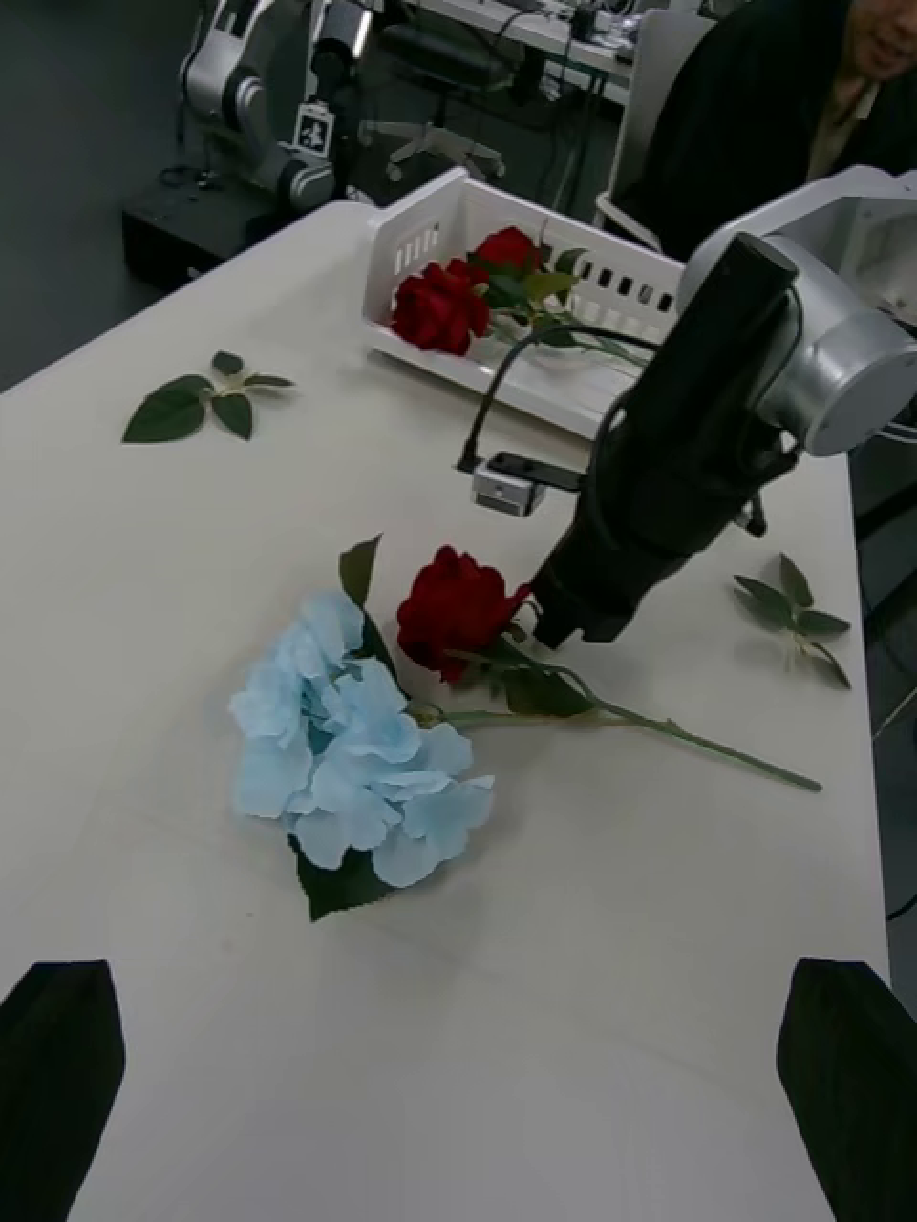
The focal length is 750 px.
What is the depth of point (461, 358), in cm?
73.0
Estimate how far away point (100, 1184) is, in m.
0.29
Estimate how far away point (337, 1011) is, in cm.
35.5
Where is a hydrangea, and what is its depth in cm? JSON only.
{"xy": [323, 739], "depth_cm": 40.3}
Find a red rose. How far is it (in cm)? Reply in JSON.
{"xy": [453, 600], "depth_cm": 47.4}
